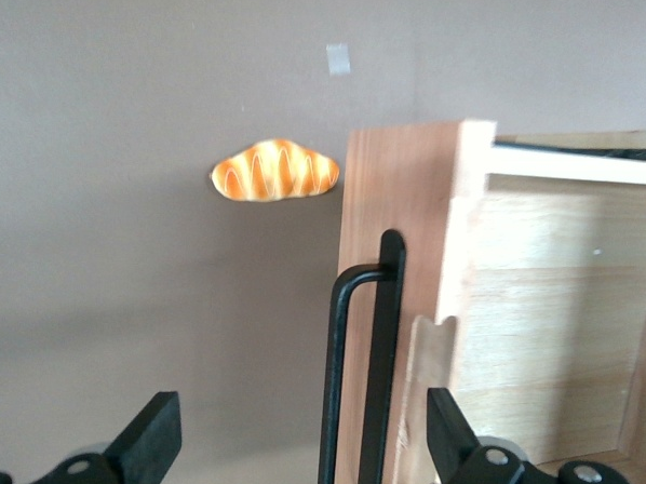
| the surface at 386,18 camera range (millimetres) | 466 |
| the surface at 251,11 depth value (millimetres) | 427 |
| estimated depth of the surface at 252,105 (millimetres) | 446 |
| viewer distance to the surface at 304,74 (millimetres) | 454 |
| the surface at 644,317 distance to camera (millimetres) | 375 |
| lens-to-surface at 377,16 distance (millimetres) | 463 |
